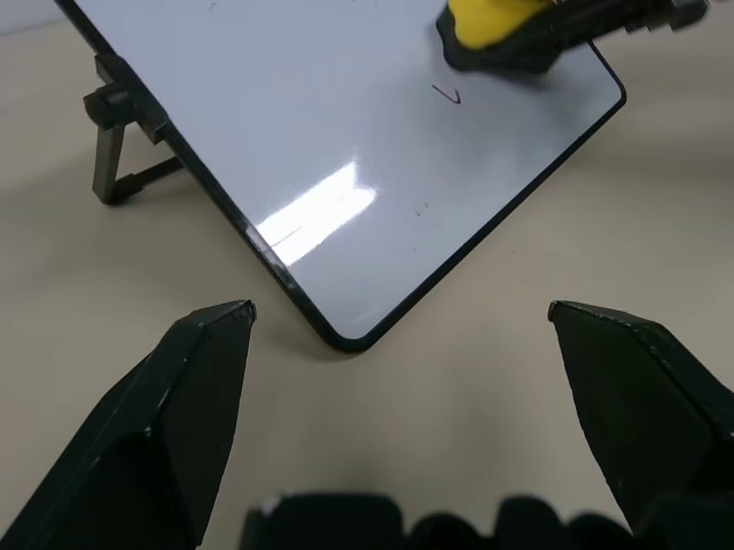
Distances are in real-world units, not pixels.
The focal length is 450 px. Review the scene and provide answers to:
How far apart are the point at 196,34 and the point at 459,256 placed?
0.456 feet

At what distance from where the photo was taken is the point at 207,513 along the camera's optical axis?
73mm

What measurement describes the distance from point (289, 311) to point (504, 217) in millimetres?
111

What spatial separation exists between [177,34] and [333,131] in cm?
6.9

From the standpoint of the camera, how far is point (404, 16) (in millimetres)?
229

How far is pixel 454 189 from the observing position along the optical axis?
8.25 inches

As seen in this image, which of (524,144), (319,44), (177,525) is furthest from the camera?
(524,144)

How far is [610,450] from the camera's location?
0.079 m

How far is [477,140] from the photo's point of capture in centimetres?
22.5

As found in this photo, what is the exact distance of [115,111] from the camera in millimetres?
149

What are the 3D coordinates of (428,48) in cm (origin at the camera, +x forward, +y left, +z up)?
(23.0, -3.1, 11.7)

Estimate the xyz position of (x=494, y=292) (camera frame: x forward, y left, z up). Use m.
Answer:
(0.196, -0.055, -0.006)

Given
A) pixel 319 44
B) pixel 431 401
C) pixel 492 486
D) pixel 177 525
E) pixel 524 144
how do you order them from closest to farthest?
1. pixel 177 525
2. pixel 492 486
3. pixel 431 401
4. pixel 319 44
5. pixel 524 144

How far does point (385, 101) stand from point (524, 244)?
0.308ft

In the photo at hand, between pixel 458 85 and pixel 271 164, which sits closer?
pixel 271 164

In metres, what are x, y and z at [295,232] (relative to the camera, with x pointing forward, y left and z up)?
(0.171, 0.027, 0.017)

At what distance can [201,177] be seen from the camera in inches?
6.41

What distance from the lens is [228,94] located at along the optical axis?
0.175 meters

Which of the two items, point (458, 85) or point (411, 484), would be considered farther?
point (458, 85)

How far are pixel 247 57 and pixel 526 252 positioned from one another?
5.89 inches

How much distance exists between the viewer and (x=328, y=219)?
179 millimetres

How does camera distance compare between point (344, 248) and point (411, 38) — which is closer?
point (344, 248)

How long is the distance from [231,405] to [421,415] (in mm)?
84
